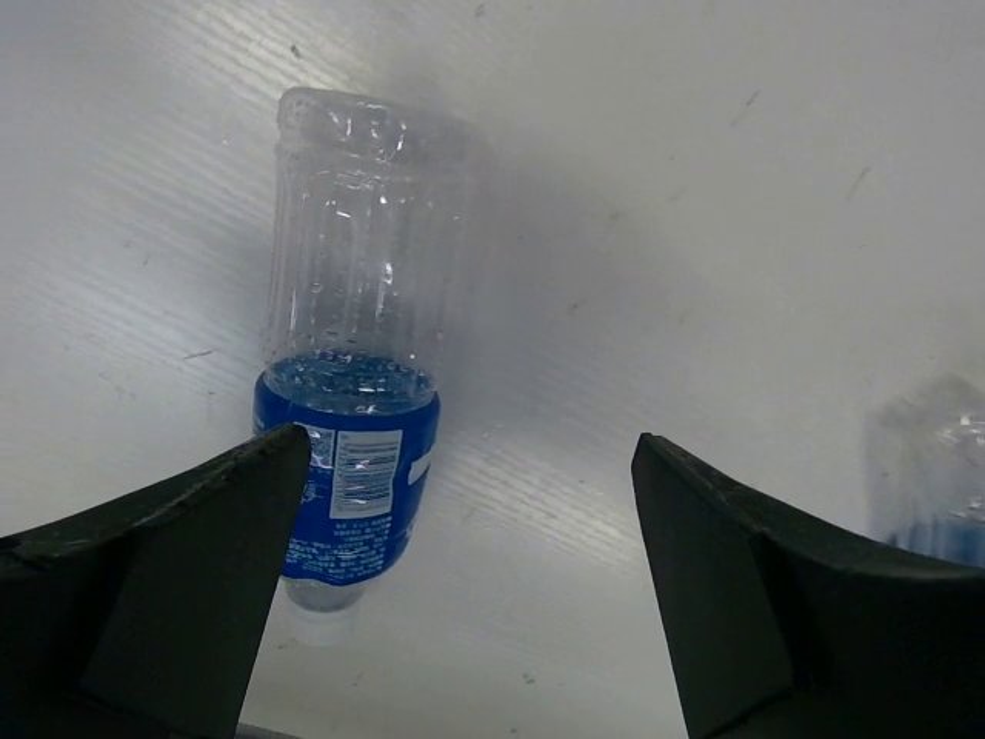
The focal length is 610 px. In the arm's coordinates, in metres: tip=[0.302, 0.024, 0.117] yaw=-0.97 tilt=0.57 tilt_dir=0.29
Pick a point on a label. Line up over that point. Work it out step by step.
Label: pixel (371, 461)
Spot straight below the gripper: (430, 328)
Error right in the image ≈ -0.025 m
Error up in the image ≈ -0.026 m
Image right, in the arm's axes = (cos(yaw), sin(yaw)) = (cos(-0.97), sin(-0.97)) = (0.565, -0.825)
Image up, in the arm's axes = (-sin(yaw), cos(yaw)) = (0.825, 0.565)
Move = error right × image right + error up × image up = -0.025 × (0.565, -0.825) + (-0.026) × (0.825, 0.565) = (-0.036, 0.006) m
New position = tip + move = (0.302, 0.024) + (-0.036, 0.006) = (0.266, 0.030) m
Length of the move = √((-0.036)² + 0.006²) = 0.036 m
Lined up before the move (within 0.02 m)? 0.036 ≥ 0.02, so no
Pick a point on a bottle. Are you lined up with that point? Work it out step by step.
Bottle: pixel (374, 173)
Spot straight below the gripper: (430, 328)
Error right in the image ≈ -0.019 m
Error up in the image ≈ 0.061 m
Image right, in the arm's axes = (cos(yaw), sin(yaw)) = (cos(-0.97), sin(-0.97)) = (0.565, -0.825)
Image up, in the arm's axes = (-sin(yaw), cos(yaw)) = (0.825, 0.565)
Move = error right × image right + error up × image up = -0.019 × (0.565, -0.825) + 0.061 × (0.825, 0.565) = (0.040, 0.050) m
New position = tip + move = (0.302, 0.024) + (0.040, 0.050) = (0.342, 0.074) m
Length of the move = √(0.040² + 0.050²) = 0.064 m
Lined up (within 0.02 m)? 0.064 ≥ 0.02, so no
